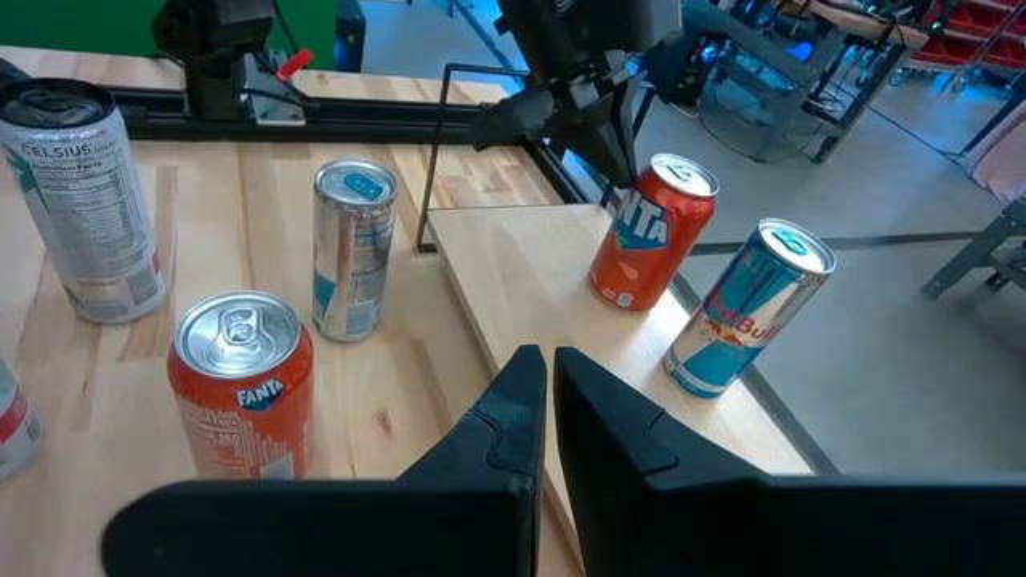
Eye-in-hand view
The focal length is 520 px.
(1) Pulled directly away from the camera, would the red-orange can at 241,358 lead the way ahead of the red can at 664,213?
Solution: no
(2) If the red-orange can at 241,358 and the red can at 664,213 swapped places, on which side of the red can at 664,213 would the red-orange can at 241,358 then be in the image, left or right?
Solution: right
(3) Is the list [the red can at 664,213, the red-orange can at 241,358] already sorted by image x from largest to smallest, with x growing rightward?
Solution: yes
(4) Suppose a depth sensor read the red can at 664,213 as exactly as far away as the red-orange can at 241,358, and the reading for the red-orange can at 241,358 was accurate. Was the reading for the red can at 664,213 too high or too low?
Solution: too low
